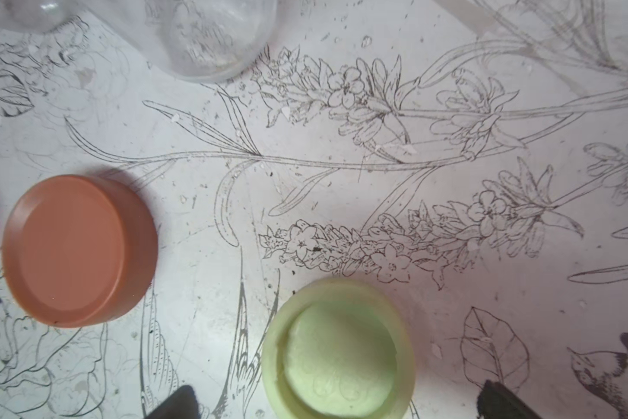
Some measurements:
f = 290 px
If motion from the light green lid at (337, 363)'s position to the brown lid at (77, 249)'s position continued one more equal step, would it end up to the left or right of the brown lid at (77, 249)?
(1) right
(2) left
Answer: (2) left
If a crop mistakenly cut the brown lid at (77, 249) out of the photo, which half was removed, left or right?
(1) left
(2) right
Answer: (1) left
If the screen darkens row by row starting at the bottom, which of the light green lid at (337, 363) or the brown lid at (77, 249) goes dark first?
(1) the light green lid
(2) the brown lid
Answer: (1) the light green lid
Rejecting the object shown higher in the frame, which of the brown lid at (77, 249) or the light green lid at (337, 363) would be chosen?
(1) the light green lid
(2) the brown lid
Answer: (1) the light green lid
